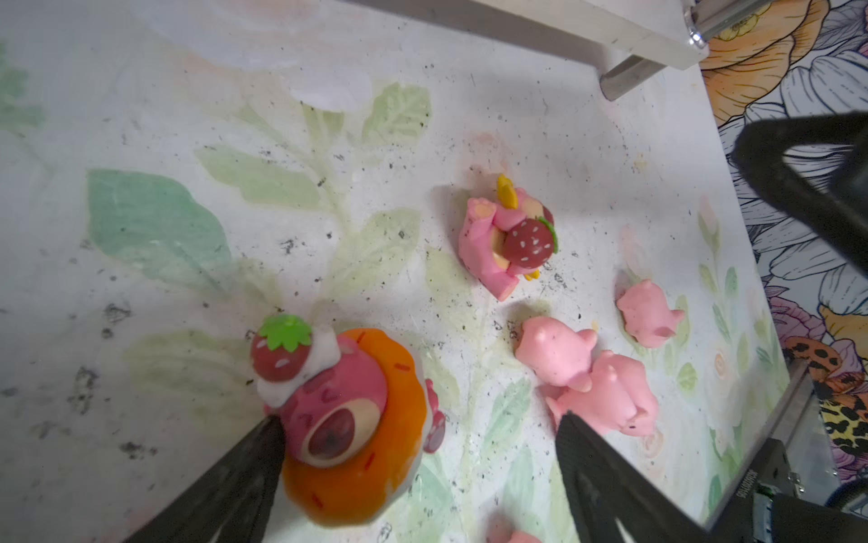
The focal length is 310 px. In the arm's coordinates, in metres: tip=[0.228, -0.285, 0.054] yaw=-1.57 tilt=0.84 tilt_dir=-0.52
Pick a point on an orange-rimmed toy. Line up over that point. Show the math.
Orange-rimmed toy: at (353, 422)
Where the gripper would land: (420, 437)
Gap right in the image ≈ -0.021 m
Gap up in the image ≈ 0.006 m
Image right, in the arm's axes = (cos(yaw), sin(yaw)) = (cos(-1.57), sin(-1.57)) = (0.001, -1.000)
Image up, in the arm's axes = (-sin(yaw), cos(yaw)) = (1.000, 0.001)
Move = gap right × image right + gap up × image up = -0.021 × (0.001, -1.000) + 0.006 × (1.000, 0.001) = (0.006, 0.021) m
New position = tip + move = (0.228, -0.285) + (0.006, 0.021) = (0.234, -0.264) m
Distance to move = √(0.006² + 0.021²) = 0.022 m
Already lined up (within 0.02 m)? 0.022 ≥ 0.02, so no
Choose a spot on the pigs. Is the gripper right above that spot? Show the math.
Pigs: at (587, 376)
Where the gripper would land: (420, 437)
Gap right in the image ≈ 0.111 m
Gap up in the image ≈ 0.010 m
Image right, in the arm's axes = (cos(yaw), sin(yaw)) = (cos(-1.57), sin(-1.57)) = (0.001, -1.000)
Image up, in the arm's axes = (-sin(yaw), cos(yaw)) = (1.000, 0.001)
Move = gap right × image right + gap up × image up = 0.111 × (0.001, -1.000) + 0.010 × (1.000, 0.001) = (0.010, -0.111) m
New position = tip + move = (0.228, -0.285) + (0.010, -0.111) = (0.238, -0.396) m
Distance to move = √(0.010² + (-0.111)²) = 0.111 m
Lined up (within 0.02 m)? 0.111 ≥ 0.02, so no
